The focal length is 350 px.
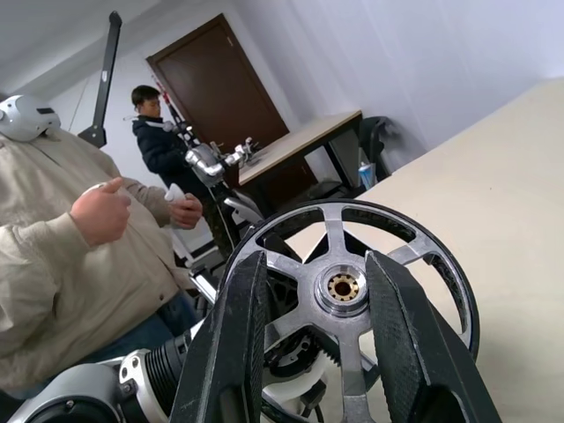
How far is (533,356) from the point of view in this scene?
0.812 feet

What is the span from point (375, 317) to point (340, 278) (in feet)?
0.05

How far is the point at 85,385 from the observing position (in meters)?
0.23

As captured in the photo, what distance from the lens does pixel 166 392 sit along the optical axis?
0.24 meters

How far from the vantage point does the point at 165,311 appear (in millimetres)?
743

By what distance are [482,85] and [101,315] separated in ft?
3.44

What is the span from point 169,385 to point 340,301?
0.656 feet

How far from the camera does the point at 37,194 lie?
616 mm

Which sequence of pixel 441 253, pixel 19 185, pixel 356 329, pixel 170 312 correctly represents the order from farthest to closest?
pixel 170 312 > pixel 19 185 > pixel 441 253 > pixel 356 329

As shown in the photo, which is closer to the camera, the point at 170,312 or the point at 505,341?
the point at 505,341

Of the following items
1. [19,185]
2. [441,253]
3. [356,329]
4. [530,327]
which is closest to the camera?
[356,329]

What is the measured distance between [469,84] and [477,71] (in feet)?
0.17

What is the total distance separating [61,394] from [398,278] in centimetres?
24.4

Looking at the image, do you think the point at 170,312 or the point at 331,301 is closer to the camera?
the point at 331,301

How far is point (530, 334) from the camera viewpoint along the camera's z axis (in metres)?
0.26

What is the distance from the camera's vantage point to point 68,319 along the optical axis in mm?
567

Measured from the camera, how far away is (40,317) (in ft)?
1.70

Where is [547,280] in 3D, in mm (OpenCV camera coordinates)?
(231, 59, 295)

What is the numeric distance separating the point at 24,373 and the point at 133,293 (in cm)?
19.8

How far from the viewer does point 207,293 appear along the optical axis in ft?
0.63

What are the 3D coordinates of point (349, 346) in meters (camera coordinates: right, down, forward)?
(0.020, 0.038, 0.097)

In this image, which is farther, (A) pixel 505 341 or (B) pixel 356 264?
(A) pixel 505 341

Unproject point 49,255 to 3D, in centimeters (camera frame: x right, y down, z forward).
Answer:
(-33.7, 6.4, 50.8)
